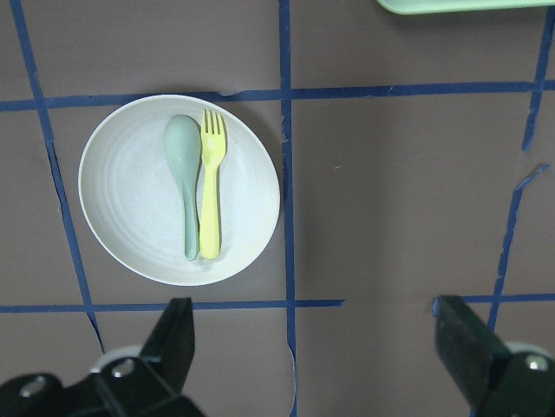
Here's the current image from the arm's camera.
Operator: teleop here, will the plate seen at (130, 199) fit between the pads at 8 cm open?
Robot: No
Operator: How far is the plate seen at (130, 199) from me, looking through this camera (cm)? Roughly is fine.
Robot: 43 cm
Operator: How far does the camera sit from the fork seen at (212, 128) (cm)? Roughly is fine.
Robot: 39 cm
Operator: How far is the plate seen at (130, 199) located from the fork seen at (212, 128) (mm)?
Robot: 122 mm
